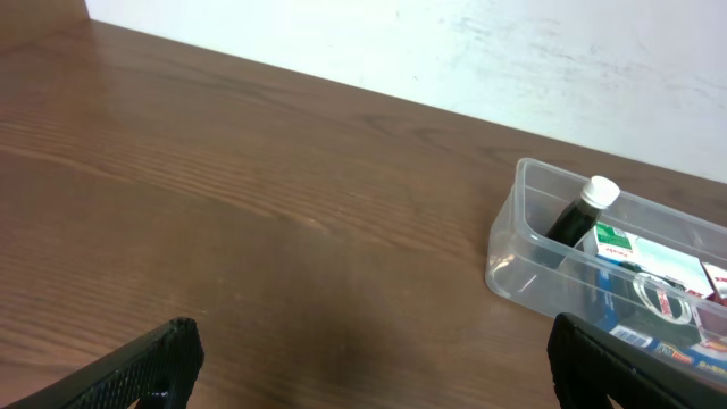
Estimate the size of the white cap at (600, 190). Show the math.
Real span: about 3.0 cm
Opposite edges: (591, 204), (609, 180)
Apparent span = sqrt((609 - 591)^2 + (204 - 180)^2) = 30 px
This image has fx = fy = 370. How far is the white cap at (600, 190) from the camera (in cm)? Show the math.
Distance = focal length * real span / apparent span = 370 * 3.0 / 30 = 37.0 cm
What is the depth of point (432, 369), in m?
0.317
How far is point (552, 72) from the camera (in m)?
0.597
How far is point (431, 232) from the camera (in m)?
0.437
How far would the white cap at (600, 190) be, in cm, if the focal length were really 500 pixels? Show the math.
Distance = focal length * real span / apparent span = 500 * 3.0 / 30 = 50.0 cm
